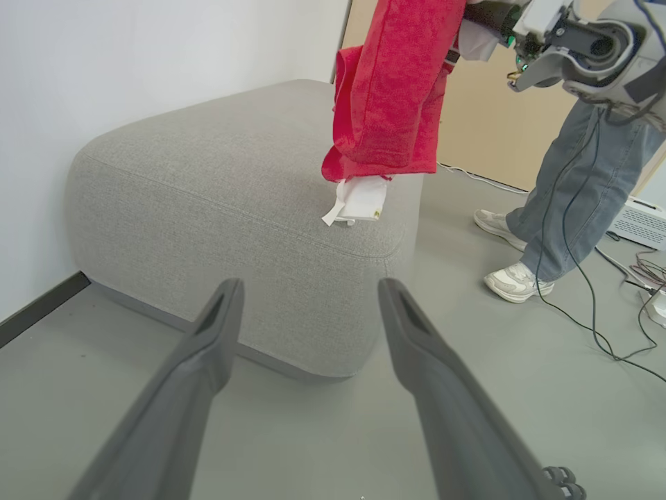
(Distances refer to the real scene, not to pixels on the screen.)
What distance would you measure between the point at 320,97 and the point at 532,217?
759mm

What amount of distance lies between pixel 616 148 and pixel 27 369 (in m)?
1.286

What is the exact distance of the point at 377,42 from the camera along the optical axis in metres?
0.265

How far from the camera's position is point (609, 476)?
63.7 centimetres

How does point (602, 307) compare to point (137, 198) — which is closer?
point (137, 198)

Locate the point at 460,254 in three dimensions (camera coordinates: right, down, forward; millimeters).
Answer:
(422, 16, 1157)

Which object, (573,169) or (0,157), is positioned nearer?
(0,157)

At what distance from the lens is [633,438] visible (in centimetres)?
71.7

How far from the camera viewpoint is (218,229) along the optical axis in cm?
44.8

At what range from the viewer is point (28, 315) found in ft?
1.871

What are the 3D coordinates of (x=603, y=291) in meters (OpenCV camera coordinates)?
(0.922, 0.141, 1.180)

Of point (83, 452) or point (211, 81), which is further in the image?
point (211, 81)

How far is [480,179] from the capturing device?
1794mm

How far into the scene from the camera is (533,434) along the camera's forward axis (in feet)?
2.209

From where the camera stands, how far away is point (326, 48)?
4.677 feet

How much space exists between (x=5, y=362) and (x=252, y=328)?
0.423 metres

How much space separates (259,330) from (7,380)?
0.414m

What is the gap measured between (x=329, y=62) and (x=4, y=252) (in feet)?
4.747

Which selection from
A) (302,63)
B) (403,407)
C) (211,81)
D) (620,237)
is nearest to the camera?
(403,407)

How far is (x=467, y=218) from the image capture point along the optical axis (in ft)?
4.596

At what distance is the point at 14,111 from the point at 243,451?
22.97 inches

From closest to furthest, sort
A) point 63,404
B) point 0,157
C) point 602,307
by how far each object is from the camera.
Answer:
1. point 0,157
2. point 63,404
3. point 602,307

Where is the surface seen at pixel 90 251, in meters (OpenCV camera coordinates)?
(-0.388, 0.002, 0.525)
